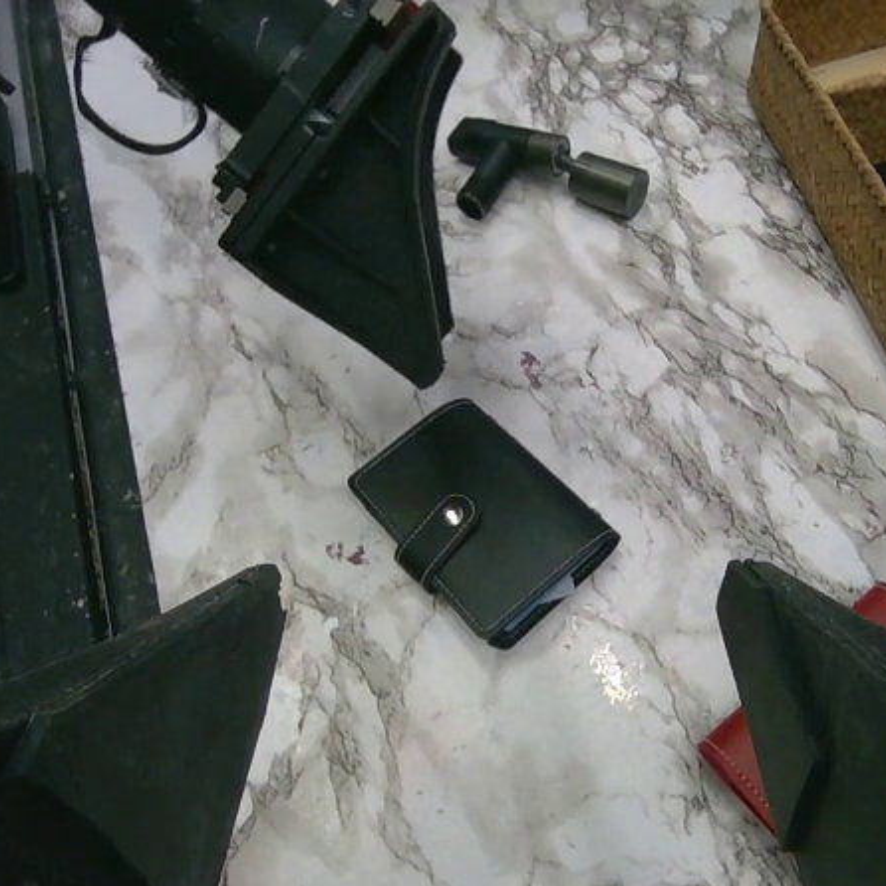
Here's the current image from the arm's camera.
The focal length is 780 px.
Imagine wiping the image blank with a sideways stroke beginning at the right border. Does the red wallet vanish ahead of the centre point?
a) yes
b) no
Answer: a
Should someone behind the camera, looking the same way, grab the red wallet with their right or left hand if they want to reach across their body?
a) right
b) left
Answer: b
